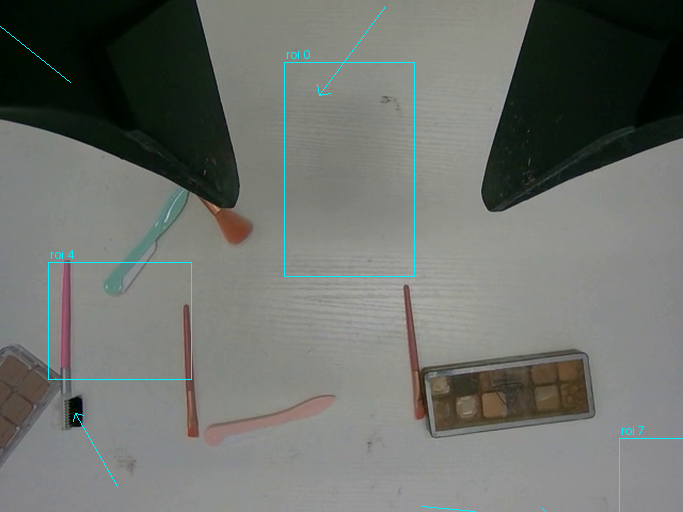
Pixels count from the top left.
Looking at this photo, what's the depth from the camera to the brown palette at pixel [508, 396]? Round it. roughly 13 inches
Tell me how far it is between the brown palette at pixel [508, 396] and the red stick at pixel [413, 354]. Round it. roughly 3 inches
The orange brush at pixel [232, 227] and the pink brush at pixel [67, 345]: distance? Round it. roughly 6 inches
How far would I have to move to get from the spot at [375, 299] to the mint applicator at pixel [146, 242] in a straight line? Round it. roughly 7 inches
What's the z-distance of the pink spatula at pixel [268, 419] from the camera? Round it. roughly 13 inches
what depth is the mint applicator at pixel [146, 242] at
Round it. roughly 13 inches
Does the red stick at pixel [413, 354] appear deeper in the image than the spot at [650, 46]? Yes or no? yes
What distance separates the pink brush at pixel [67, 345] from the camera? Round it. roughly 13 inches
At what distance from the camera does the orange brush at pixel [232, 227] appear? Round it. roughly 13 inches
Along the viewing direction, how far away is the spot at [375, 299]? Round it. roughly 13 inches
